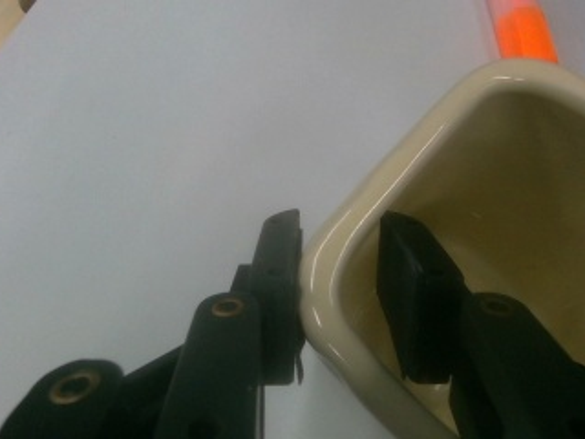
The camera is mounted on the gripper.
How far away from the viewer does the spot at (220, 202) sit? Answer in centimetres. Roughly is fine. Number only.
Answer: 20
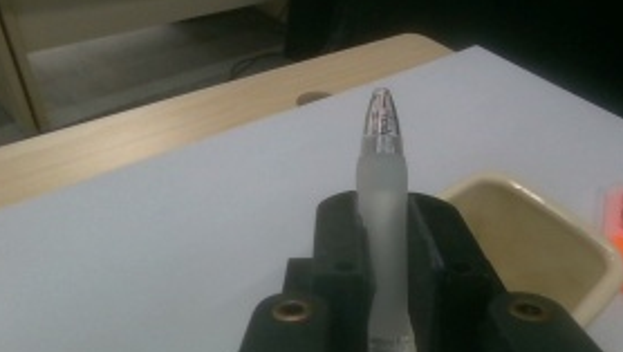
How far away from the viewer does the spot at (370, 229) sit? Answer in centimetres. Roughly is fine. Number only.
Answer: 10
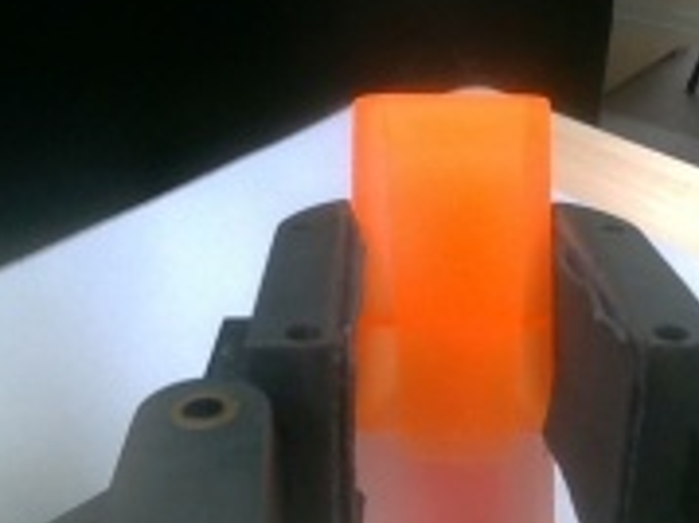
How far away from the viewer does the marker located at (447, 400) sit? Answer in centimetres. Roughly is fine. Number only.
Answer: 9
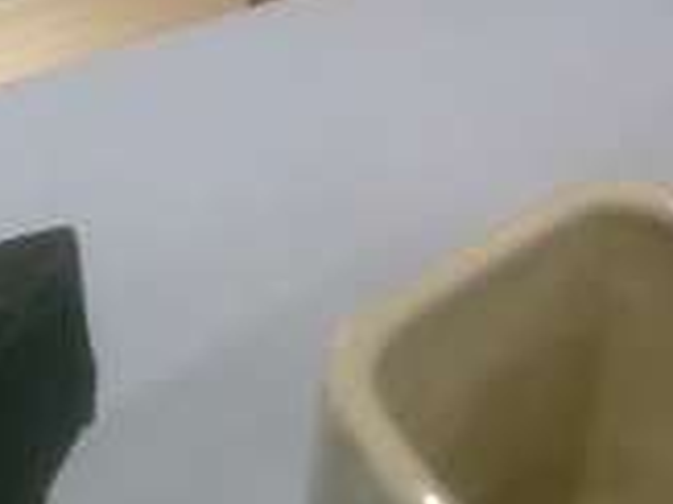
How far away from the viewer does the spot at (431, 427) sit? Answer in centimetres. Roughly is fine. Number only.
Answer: 16
